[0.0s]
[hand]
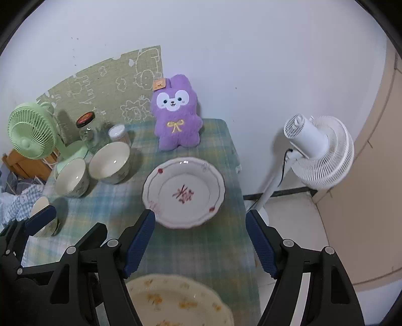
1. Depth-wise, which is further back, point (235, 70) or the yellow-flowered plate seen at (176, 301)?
point (235, 70)
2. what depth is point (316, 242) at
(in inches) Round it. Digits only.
33
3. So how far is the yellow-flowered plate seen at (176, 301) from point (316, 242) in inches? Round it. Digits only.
47
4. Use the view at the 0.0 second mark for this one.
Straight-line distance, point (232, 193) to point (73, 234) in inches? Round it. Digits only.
17
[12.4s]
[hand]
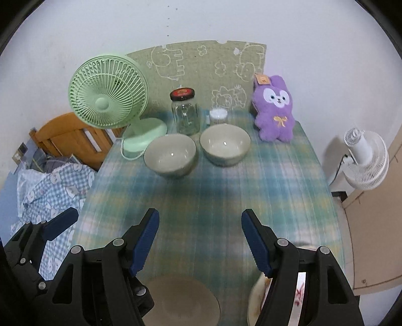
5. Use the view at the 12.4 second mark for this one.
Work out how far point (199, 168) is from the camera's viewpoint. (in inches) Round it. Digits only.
16
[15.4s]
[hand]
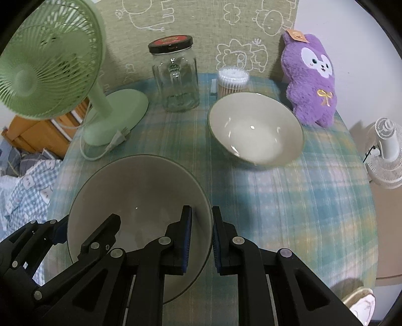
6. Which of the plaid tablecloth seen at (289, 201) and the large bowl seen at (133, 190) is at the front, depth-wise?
large bowl
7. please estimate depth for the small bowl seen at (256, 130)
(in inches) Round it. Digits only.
9
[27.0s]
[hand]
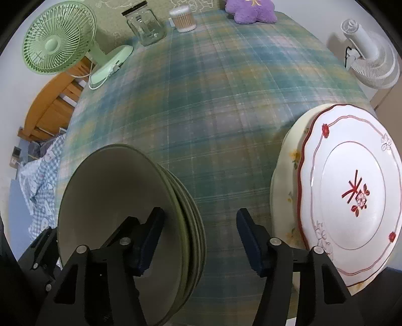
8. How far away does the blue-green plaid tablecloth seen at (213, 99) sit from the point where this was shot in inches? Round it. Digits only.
8
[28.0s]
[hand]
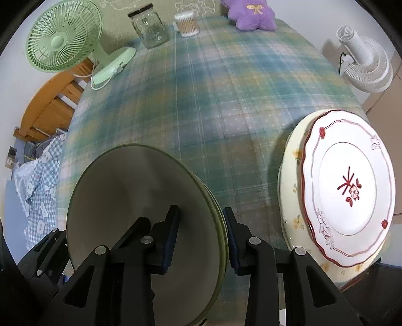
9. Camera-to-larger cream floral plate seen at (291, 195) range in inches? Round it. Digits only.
5
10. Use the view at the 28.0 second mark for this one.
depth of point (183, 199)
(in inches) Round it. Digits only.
4
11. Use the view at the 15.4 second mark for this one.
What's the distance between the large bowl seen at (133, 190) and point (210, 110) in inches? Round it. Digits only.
5
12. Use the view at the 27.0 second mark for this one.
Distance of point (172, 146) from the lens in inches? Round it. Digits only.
8
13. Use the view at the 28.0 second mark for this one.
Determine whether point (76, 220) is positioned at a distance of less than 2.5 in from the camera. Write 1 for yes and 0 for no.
0
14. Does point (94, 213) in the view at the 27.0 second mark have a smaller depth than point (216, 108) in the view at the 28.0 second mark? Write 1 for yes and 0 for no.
1
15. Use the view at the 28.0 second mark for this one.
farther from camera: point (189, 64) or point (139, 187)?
point (189, 64)
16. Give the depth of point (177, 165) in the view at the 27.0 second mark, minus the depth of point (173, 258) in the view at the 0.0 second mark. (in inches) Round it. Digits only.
-3
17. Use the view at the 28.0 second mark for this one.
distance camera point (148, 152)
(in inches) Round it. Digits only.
4
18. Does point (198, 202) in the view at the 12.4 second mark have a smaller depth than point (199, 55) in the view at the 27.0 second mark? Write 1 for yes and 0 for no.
0
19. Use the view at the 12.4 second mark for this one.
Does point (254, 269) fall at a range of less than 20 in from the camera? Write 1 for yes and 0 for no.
1
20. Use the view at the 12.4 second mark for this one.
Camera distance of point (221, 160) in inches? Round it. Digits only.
14
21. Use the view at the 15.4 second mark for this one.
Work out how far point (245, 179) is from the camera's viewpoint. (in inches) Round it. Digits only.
8
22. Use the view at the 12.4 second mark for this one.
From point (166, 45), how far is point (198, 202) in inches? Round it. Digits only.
19
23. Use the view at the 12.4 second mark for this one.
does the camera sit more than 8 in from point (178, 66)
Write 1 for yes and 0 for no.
1
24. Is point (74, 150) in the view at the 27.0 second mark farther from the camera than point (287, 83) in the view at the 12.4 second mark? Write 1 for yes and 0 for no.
0
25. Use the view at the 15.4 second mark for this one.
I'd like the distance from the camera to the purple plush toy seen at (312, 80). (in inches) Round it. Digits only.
8
